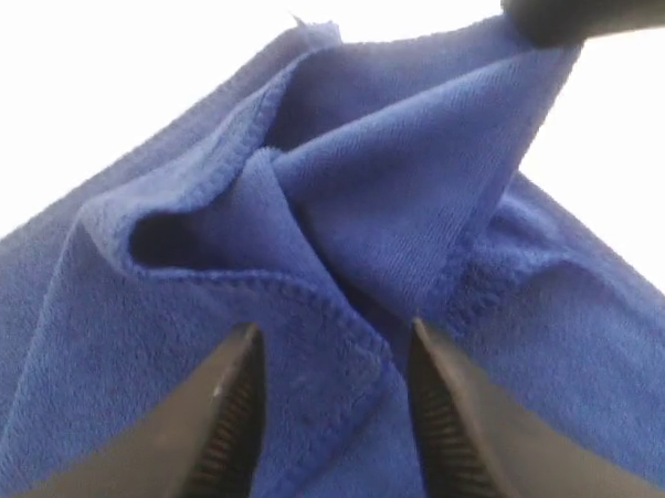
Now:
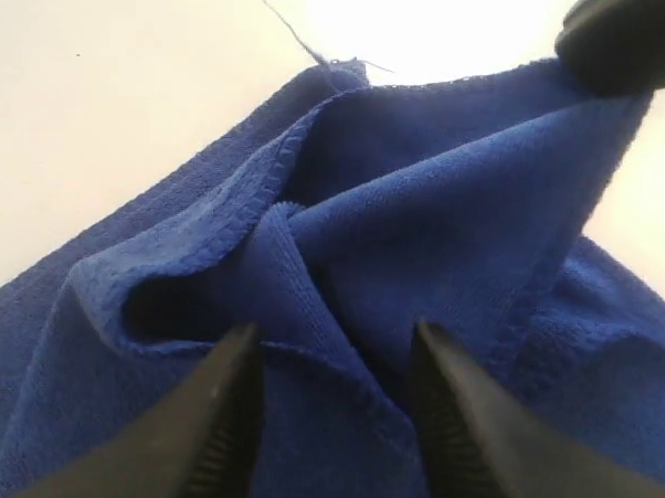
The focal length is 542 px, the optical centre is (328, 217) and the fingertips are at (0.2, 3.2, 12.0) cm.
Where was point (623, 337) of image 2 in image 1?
[558, 263]
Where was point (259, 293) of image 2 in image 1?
[247, 224]
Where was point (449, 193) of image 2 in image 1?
[408, 136]
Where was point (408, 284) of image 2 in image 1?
[375, 216]
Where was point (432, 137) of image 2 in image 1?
[395, 87]
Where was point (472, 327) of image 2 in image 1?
[427, 251]
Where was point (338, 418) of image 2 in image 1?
[315, 328]
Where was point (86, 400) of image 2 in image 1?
[98, 322]
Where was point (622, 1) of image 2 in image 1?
out of view
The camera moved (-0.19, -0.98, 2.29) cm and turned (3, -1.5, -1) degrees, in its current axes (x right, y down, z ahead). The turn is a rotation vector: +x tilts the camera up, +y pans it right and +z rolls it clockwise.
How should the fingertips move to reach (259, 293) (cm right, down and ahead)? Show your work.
In image 1: (247, 224)
Lens distortion: small
Corrected for the turn = (247, 224) rotated by (-3, 1.5, 1) degrees = (261, 251)
Shift in y = 251 - 293 = -42 px
Pixels from centre = 251 - 217 = 34 px
Depth = (focal length * move down - pixels from centre * move ahead) / shift = (542 * (-0.98) - 34 * 2.29) / (-42) = (-531.16 - 77.86) / (-42) = -609.02 / (-42) = 14.5 cm
Right of the camera = (x - centre x) * depth / focal length = (259 - 328) * 14.5 / 542 = -1.8 cm
Down from the camera = (y - centre y) * depth / focal length = (293 - 217) * 14.5 / 542 = 2.0 cm
From the fingertips = (right, down, depth) - fingertips = (-1.8, 2.0, 14.5) - (0.2, 3.2, 12.0) = (-2.0, -1.2, 2.5) cm
Between the fingers? no
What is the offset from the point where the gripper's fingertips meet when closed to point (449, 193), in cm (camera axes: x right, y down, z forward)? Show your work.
In image 1: (408, 136)
Lens distortion: small
Corrected for the turn = (408, 136) rotated by (-3, 1.5, 1) degrees = (423, 166)
Shift in y = 166 - 193 = -27 px
Pixels from centre = 166 - 217 = -51 px
Depth = (focal length * move down - pixels from centre * move ahead) / shift = (542 * (-0.98) - (-51) * 2.29) / (-27) = (-531.16 - (-116.79)) / (-27) = -414.37 / (-27) = 15.3 cm
Right of the camera = (x - centre x) * depth / focal length = (449 - 328) * 15.3 / 542 = 3.4 cm
Down from the camera = (y - centre y) * depth / focal length = (193 - 217) * 15.3 / 542 = -0.7 cm
From the fingertips = (right, down, depth) - fingertips = (3.4, -0.7, 15.3) - (0.2, 3.2, 12.0) = (3.2, -3.9, 3.3) cm
Between the fingers? no
